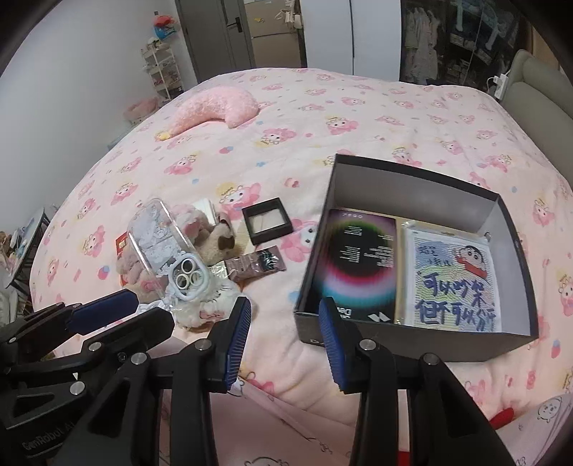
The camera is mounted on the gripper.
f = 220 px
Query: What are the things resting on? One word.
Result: Bed
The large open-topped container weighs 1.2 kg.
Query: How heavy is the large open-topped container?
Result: It weighs 1.2 kg.
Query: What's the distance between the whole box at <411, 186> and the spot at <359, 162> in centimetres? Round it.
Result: Roughly 9 cm
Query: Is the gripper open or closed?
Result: The gripper is open.
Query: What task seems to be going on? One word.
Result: Packing
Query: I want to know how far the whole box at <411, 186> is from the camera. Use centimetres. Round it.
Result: Roughly 29 cm
